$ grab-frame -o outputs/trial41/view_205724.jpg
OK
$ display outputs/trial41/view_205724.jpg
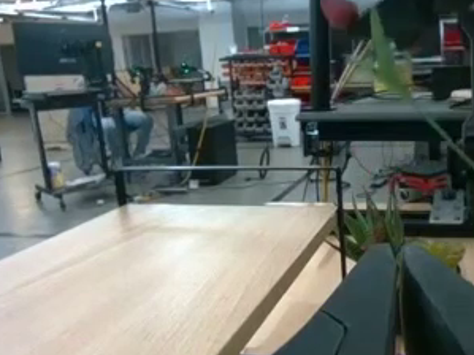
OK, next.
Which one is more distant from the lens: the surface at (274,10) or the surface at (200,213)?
the surface at (274,10)
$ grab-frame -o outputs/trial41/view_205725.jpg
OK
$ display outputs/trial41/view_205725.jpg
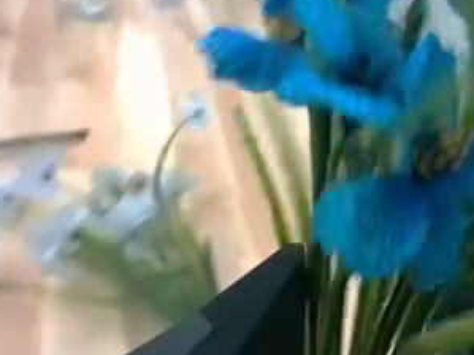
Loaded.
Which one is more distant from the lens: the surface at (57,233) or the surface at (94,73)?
the surface at (94,73)
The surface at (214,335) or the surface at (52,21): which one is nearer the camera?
the surface at (214,335)
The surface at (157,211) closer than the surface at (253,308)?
no
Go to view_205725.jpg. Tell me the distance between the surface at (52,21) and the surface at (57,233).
0.31 m
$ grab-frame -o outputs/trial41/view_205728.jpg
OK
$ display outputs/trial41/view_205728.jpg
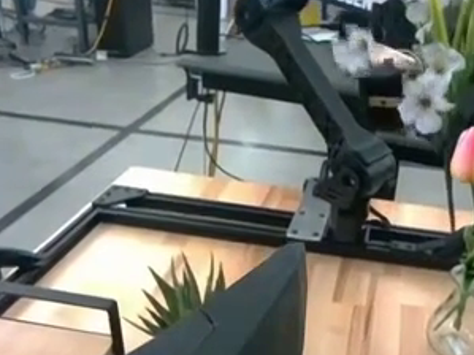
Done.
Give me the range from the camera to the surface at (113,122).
3.38 m
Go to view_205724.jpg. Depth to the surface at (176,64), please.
4.69 m
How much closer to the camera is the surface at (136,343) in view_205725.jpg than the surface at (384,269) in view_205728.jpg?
0.38 m
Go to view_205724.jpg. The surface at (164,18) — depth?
4.68 m
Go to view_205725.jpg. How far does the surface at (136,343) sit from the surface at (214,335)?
0.29 m
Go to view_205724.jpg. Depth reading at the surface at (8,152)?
5.24 m
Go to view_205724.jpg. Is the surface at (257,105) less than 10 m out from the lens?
yes
